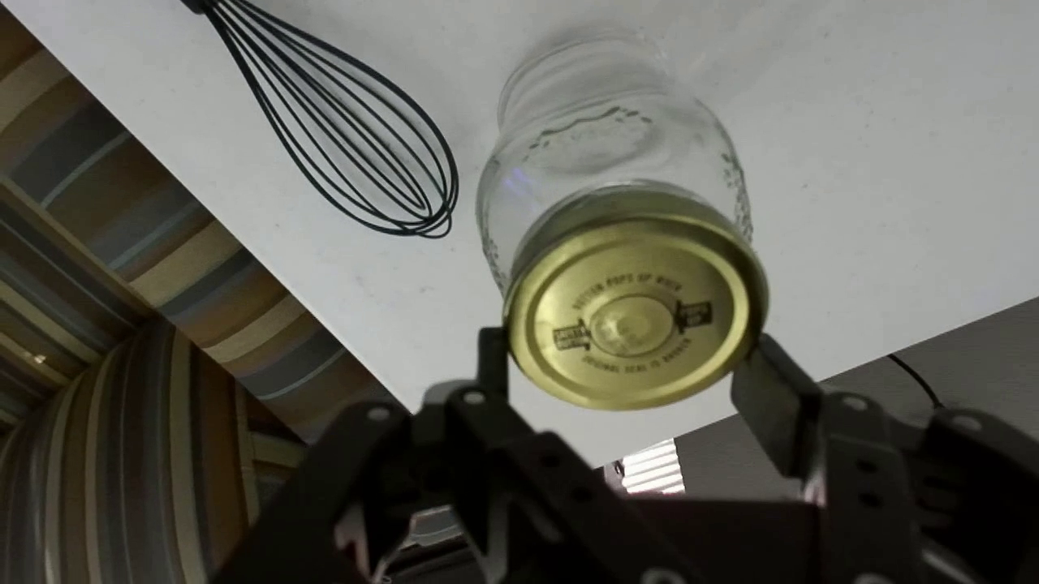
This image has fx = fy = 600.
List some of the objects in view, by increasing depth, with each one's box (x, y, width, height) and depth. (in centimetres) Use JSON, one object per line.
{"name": "black whisk", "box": [183, 0, 276, 238], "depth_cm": 30.9}
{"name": "striped sofa", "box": [0, 6, 392, 576], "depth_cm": 55.8}

